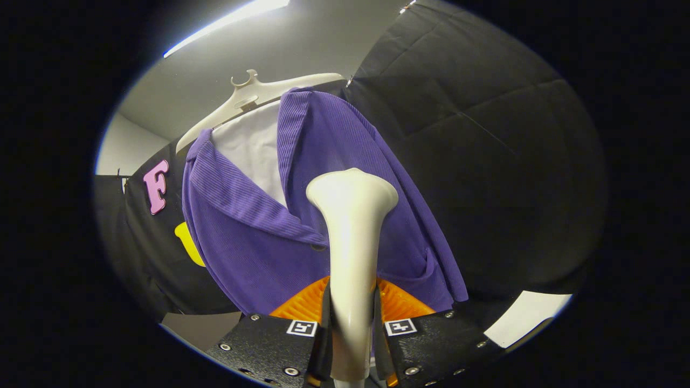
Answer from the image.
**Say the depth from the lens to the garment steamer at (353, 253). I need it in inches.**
Approximately 4.7 inches.

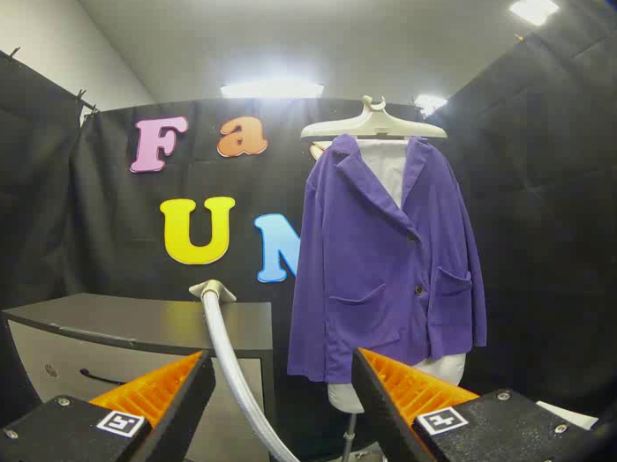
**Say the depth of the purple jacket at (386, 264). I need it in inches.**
Approximately 22.6 inches.

